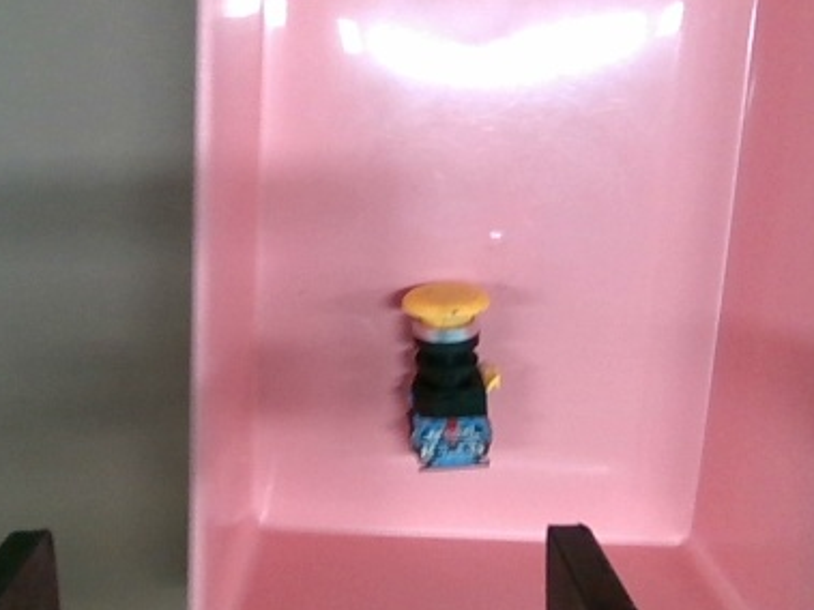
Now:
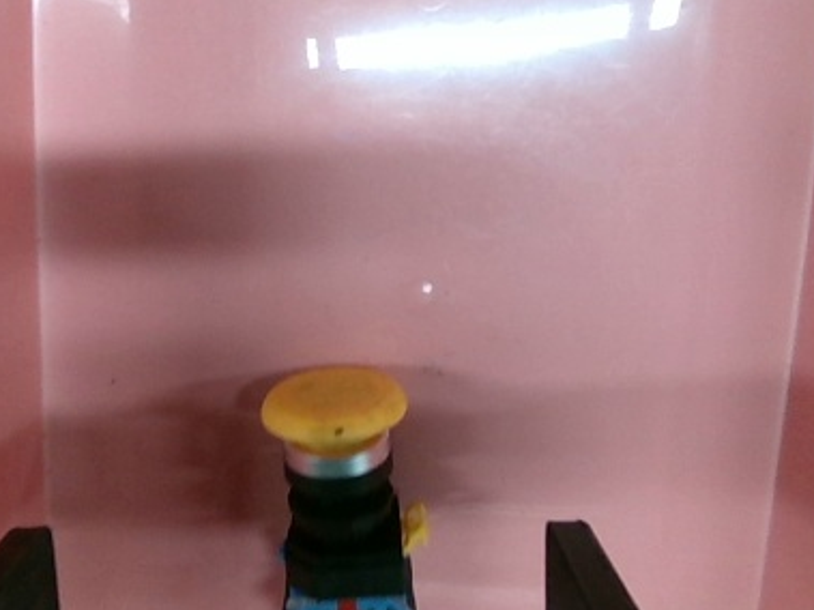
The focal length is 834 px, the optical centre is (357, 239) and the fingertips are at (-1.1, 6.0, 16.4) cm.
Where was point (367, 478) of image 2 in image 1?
[465, 343]
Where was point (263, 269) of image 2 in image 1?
[399, 220]
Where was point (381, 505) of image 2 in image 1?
[472, 362]
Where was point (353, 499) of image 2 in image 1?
[457, 356]
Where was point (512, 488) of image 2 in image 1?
[549, 363]
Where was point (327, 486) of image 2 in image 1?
[441, 347]
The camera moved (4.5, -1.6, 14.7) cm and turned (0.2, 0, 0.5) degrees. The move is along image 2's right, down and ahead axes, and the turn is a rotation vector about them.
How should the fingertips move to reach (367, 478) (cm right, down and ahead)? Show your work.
Match in image 1: (465, 343)
Lens distortion: small
With the camera's turn undone = (465, 343) rotated by (-0.2, 0, -0.5) degrees = (466, 345)
Shift in y = 345 - 478 = -133 px
Pixels from centre = 345 - 239 = 106 px
Depth = (focal length * move down - pixels from centre * move ahead) / shift = (834 * (-1.6) - 106 * 14.7) / (-133) = (-1334.4 - 1558.2) / (-133) = -2892.6 / (-133) = 21.7 cm
Right of the camera = (x - centre x) * depth / focal length = (367 - 357) * 21.7 / 834 = 0.3 cm
Down from the camera = (y - centre y) * depth / focal length = (478 - 239) * 21.7 / 834 = 6.2 cm
Offset = (right, down, depth) - fingertips = (0.3, 6.2, 21.7) - (-1.1, 6.0, 16.4) = (1.4, 0.2, 5.3) cm
Between the fingers? no
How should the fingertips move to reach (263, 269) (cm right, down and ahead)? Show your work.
Match in image 1: (399, 220)
Lens distortion: small
With the camera's turn undone = (399, 220) rotated by (-0.2, 0, -0.5) degrees = (399, 223)
Shift in x = 399 - 263 = 136 px
Pixels from centre = 399 - 357 = 42 px
Depth = (focal length * move right - pixels from centre * move ahead) / shift = (834 * 4.5 - 42 * 14.7) / 136 = (3753 - 617.4) / 136 = 3135.6 / 136 = 23.1 cm
Right of the camera = (x - centre x) * depth / focal length = (263 - 357) * 23.1 / 834 = -2.6 cm
Down from the camera = (y - centre y) * depth / focal length = (269 - 239) * 23.1 / 834 = 0.8 cm
Offset = (right, down, depth) - fingertips = (-2.6, 0.8, 23.1) - (-1.1, 6.0, 16.4) = (-1.5, -5.2, 6.7) cm
Between the fingers? no
